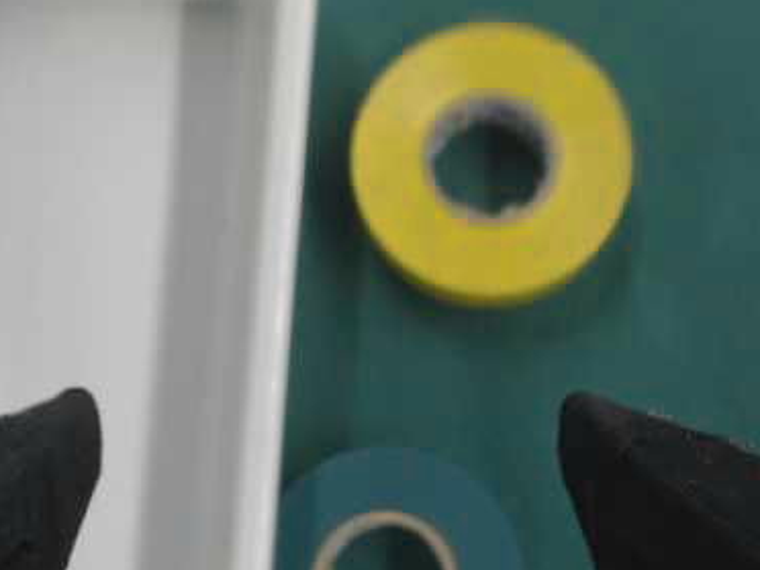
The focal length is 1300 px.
A gripper closing on the yellow roll needs an opening of about 8 cm.
